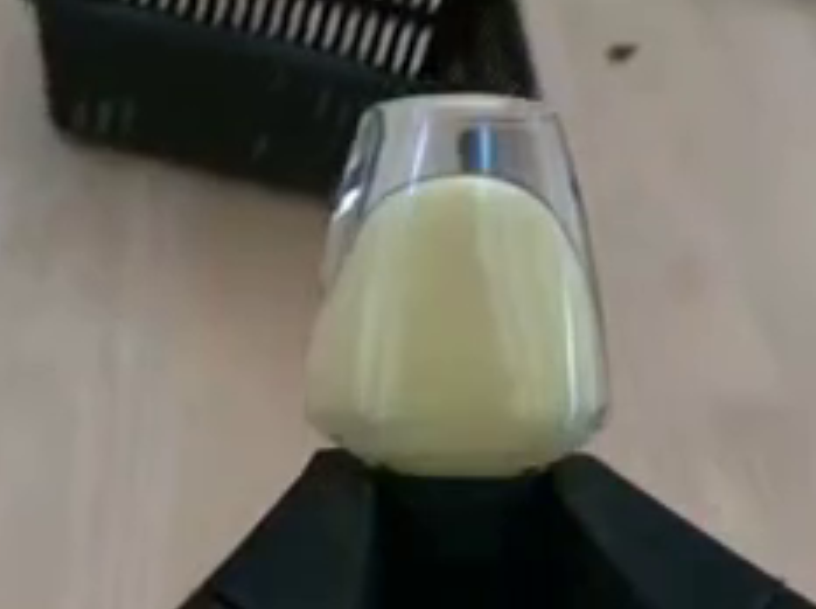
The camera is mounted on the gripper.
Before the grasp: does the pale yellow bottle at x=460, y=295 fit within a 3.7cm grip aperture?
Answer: yes
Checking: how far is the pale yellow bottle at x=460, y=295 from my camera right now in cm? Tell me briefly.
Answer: Close to 9.0cm.
